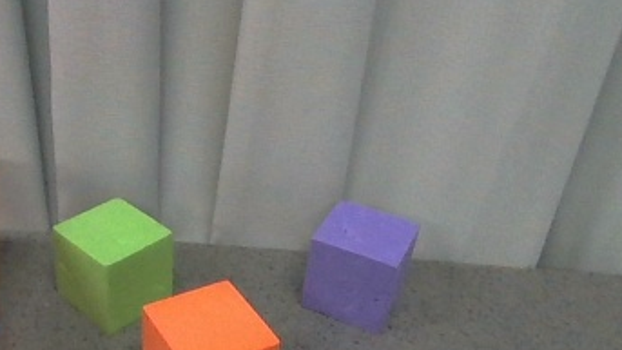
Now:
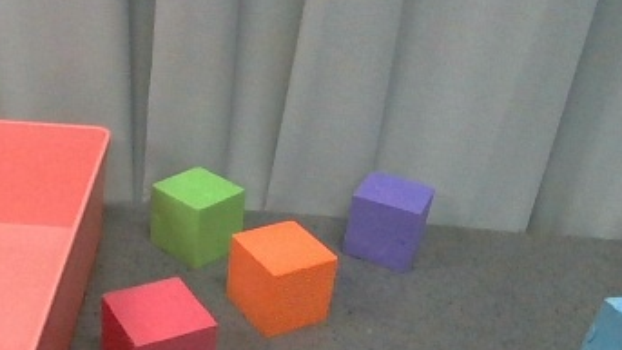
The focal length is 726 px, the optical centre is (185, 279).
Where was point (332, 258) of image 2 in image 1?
[273, 341]
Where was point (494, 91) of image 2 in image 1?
[497, 99]
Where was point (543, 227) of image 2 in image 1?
[558, 259]
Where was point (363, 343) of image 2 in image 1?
out of view
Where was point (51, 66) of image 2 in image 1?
out of view
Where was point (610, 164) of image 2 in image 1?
out of view
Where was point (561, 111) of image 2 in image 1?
[584, 124]
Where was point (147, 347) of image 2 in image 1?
out of view
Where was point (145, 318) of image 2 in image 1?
out of view
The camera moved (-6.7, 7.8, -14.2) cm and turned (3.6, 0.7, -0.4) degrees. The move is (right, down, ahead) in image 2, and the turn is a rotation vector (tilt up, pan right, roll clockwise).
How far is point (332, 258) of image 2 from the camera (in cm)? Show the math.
In image 1: (273, 341)
Lens distortion: small
Without the rotation = (273, 341) rotated by (-3.6, -0.7, 0.4) degrees = (264, 388)
Shift in y = 388 − 258 = 130 px
Pixels from centre = 388 − 279 = 109 px
Depth = (focal length × move down − pixels from centre × move ahead) / shift = (726 × 7.8 − 109 × (-14.2)) / 130 = (5662.8 − (-1547.8)) / 130 = 7210.6 / 130 = 55.5 cm
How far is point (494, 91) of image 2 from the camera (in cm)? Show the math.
In image 1: (497, 99)
Lens distortion: small
Without the rotation = (497, 99) rotated by (-3.6, -0.7, 0.4) degrees = (484, 150)
Shift in y = 150 − 91 = 59 px
Pixels from centre = 150 − 279 = -129 px
Depth = (focal length × move down − pixels from centre × move ahead) / shift = (726 × 7.8 − (-129) × (-14.2)) / 59 = (5662.8 − 1831.8) / 59 = 3831 / 59 = 64.9 cm
